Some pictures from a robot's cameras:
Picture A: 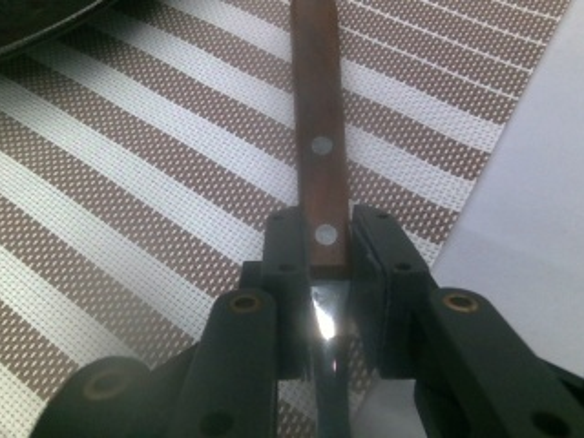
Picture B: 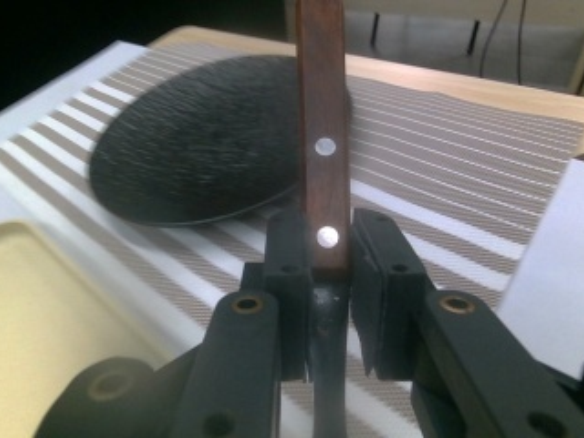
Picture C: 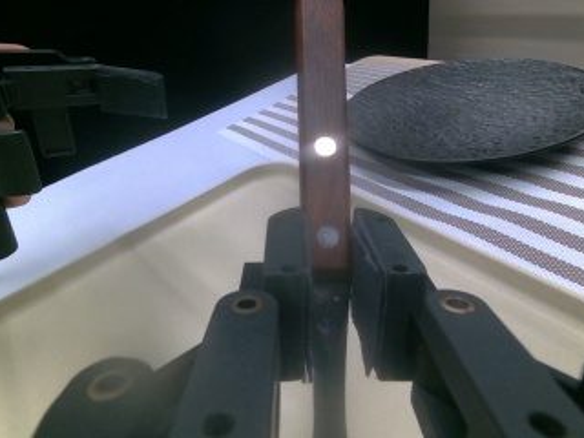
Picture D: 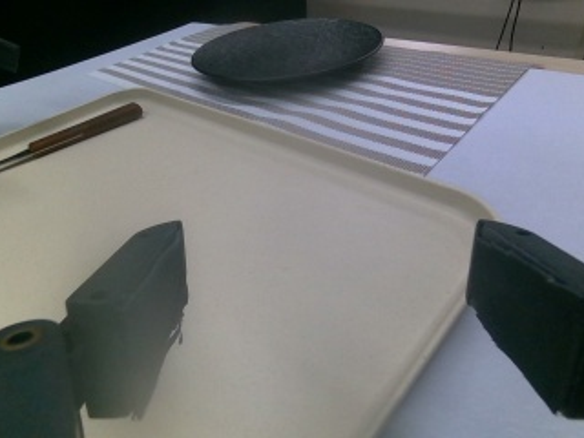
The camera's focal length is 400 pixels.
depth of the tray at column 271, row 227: 22.6 centimeters
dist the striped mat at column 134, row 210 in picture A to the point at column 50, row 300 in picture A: 3.3 centimeters
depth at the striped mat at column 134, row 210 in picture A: 11.8 centimeters
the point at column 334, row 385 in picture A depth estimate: 8.7 centimeters
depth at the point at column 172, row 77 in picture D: 44.7 centimeters
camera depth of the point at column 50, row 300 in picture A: 11.0 centimeters
